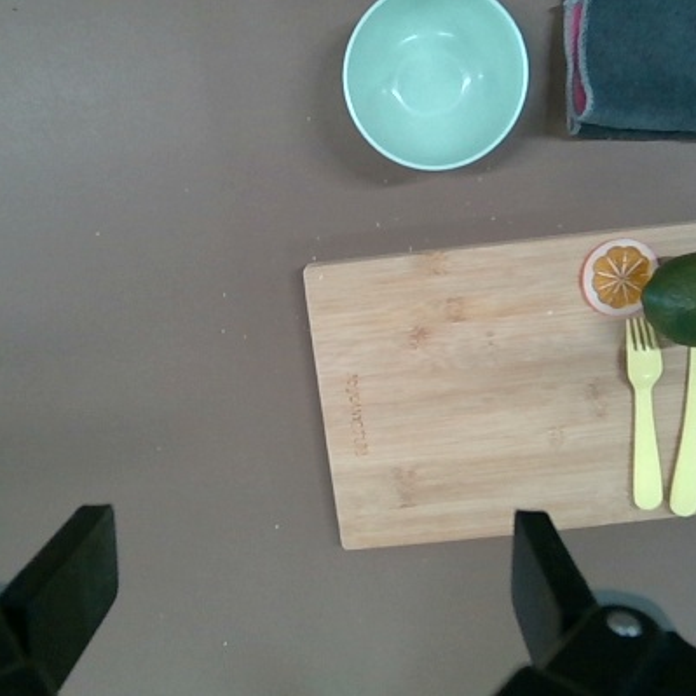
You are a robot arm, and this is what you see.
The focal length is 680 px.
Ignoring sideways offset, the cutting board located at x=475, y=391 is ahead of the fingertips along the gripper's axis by 34.9 cm.
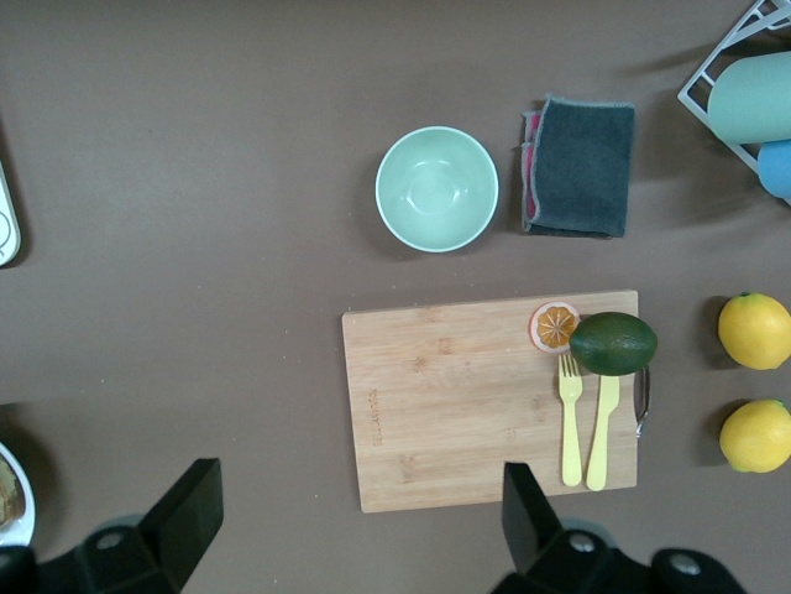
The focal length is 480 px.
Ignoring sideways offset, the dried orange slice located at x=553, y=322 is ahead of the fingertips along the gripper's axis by 35.9 cm.
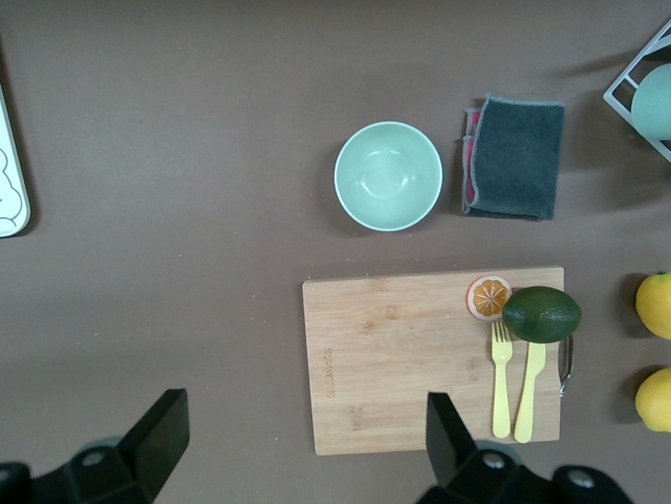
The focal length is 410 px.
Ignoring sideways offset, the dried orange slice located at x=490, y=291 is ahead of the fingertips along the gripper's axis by 33.6 cm.
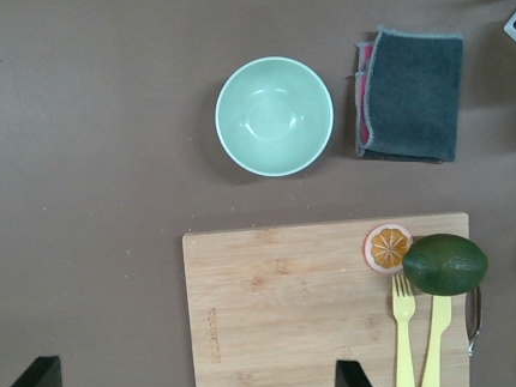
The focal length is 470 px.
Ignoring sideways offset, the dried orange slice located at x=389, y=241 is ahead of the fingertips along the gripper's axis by 35.8 cm.
